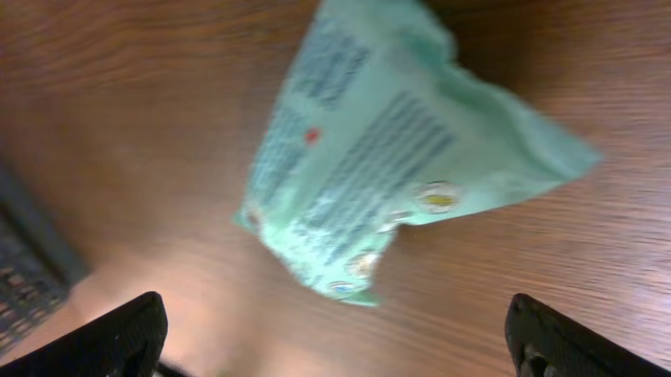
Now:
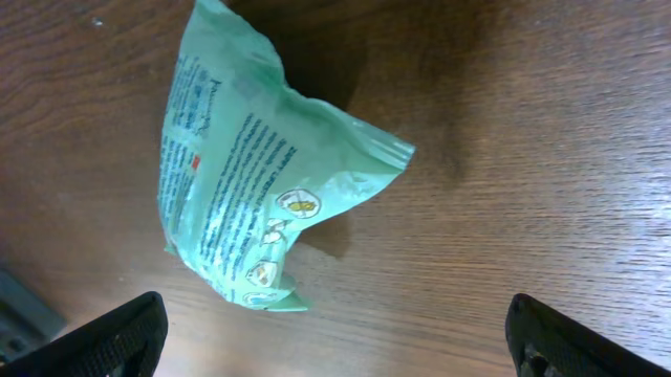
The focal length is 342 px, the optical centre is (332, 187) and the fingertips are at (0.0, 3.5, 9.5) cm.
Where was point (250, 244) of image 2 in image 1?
[363, 232]
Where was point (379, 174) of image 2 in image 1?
[539, 180]
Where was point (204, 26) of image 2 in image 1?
out of view
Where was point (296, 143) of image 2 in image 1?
[453, 131]
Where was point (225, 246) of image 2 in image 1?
[331, 229]
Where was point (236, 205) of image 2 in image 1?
[361, 188]
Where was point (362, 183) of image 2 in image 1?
[514, 187]
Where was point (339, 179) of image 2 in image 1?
[490, 178]
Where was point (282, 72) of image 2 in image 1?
[451, 50]
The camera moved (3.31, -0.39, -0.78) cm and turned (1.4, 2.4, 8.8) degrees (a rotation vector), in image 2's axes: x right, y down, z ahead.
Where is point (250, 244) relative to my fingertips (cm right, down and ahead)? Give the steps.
In image 1: (363, 232)
Lens distortion: small
Without the rotation = (363, 232) rotated by (-1.4, -2.4, -8.8) degrees = (356, 236)
Shift in x = 356 − 250 = 106 px
Pixels from centre = 356 − 332 = 24 px
Depth = (focal length × move right − pixels from centre × move ahead) ÷ shift = (342 × 3.31 − 24 × (-0.78)) ÷ 106 = (1132.02 − (-18.72)) ÷ 106 = 1150.74 ÷ 106 = 10.9 cm
Right of the camera = (x − centre x) × depth ÷ focal length = (250 − 332) × 10.9 ÷ 342 = -2.6 cm
Down from the camera = (y − centre y) × depth ÷ focal length = (244 − 187) × 10.9 ÷ 342 = 1.8 cm
From the fingertips = (right, down, depth) − fingertips = (-2.6, 1.8, 10.9) − (0.0, 3.5, 9.5) = (-2.6, -1.7, 1.4) cm
Between the fingers? no
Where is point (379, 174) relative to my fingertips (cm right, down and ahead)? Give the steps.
In image 1: (539, 180)
Lens distortion: small
Without the rotation = (539, 180) rotated by (-1.4, -2.4, -8.8) degrees = (517, 159)
Shift in x = 517 − 379 = 138 px
Pixels from centre = 517 − 332 = 185 px
Depth = (focal length × move right − pixels from centre × move ahead) ÷ shift = (342 × 3.31 − 185 × (-0.78)) ÷ 138 = (1132.02 − (-144.3)) ÷ 138 = 1276.32 ÷ 138 = 9.2 cm
Right of the camera = (x − centre x) × depth ÷ focal length = (379 − 332) × 9.2 ÷ 342 = 1.3 cm
Down from the camera = (y − centre y) × depth ÷ focal length = (174 − 187) × 9.2 ÷ 342 = -0.3 cm
From the fingertips = (right, down, depth) − fingertips = (1.3, -0.3, 9.2) − (0.0, 3.5, 9.5) = (1.3, -3.8, -0.3) cm
Between the fingers? no
